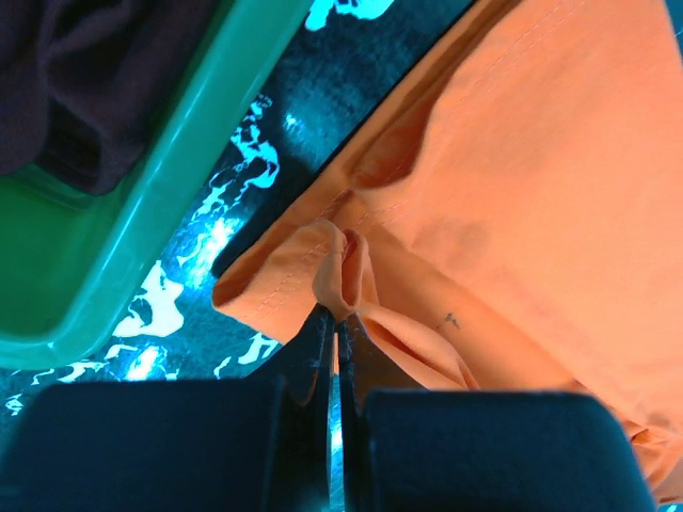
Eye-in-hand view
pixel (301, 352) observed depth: 0.096 meters
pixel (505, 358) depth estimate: 0.254 meters
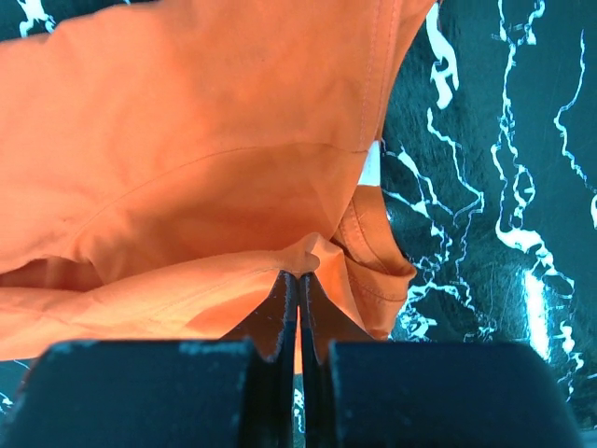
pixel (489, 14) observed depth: 0.172 meters
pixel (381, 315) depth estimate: 0.242 meters
